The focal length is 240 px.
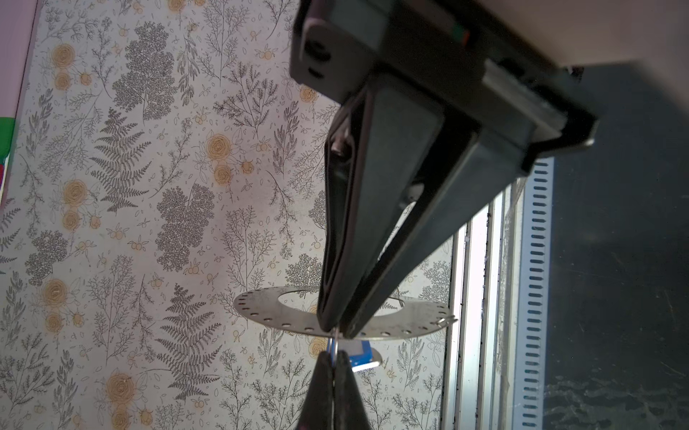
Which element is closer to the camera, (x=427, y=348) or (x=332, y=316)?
(x=332, y=316)

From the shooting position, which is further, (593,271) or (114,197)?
(114,197)

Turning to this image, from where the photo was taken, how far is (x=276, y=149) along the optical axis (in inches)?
14.66

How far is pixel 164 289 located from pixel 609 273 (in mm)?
646

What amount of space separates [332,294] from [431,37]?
0.077m

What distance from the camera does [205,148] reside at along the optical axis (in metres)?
0.377

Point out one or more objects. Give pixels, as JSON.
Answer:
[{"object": "keyring", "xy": [261, 306]}, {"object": "blue key", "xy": [357, 354]}]

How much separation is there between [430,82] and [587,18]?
0.112 ft

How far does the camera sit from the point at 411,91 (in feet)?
0.203

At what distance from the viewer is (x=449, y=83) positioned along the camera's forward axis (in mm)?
63

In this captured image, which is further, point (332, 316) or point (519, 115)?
point (332, 316)

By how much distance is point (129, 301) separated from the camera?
367 millimetres

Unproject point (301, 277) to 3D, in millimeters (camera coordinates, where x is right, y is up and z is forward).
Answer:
(-48, -71, 358)

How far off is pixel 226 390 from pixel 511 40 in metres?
0.446

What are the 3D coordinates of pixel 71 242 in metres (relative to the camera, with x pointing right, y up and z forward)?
(-0.411, -0.023, 0.377)

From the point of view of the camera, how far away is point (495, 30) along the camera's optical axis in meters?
0.063

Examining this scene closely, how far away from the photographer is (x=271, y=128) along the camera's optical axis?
0.375 m

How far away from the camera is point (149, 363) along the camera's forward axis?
36.0 centimetres
